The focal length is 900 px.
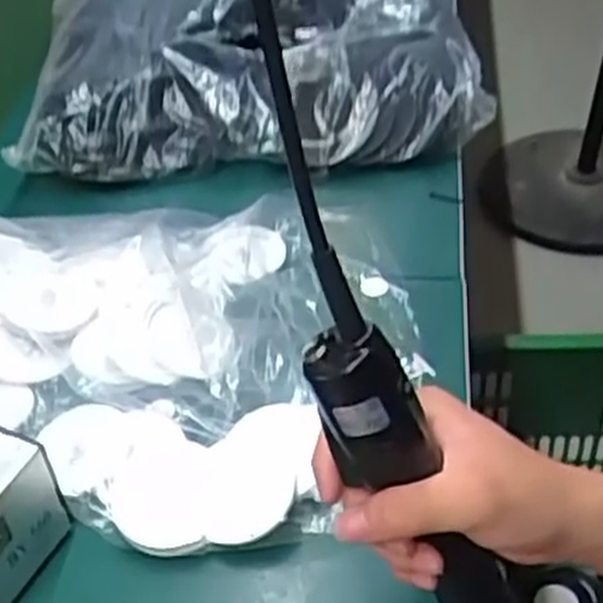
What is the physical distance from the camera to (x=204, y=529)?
0.506 meters

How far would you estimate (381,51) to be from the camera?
2.738ft

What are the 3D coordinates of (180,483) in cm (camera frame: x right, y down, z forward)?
(-7.1, 10.7, 52.3)

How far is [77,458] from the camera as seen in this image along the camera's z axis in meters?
0.541

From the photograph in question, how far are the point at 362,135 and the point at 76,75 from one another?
10.17 inches

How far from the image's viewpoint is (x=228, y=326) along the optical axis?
0.593 meters

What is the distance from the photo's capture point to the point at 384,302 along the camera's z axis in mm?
671

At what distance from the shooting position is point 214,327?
59.8cm

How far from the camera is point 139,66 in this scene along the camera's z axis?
817 millimetres

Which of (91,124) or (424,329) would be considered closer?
(424,329)

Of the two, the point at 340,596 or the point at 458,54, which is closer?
the point at 340,596

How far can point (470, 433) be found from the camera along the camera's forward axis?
16.32 inches

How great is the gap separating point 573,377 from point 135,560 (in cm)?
74.1

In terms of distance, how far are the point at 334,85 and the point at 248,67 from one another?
77mm

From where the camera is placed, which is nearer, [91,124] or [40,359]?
[40,359]

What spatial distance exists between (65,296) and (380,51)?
14.98 inches

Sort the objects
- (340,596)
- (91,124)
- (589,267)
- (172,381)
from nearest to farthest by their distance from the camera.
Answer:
(340,596)
(172,381)
(91,124)
(589,267)

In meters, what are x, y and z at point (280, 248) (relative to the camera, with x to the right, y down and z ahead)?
(-0.017, -0.042, 0.708)

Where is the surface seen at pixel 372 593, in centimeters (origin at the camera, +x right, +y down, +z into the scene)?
(4.0, 16.4, 50.2)

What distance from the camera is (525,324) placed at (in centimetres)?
207.3

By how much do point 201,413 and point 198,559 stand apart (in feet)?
0.306

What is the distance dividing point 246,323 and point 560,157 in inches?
65.94

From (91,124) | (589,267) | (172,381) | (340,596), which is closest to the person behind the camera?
(340,596)
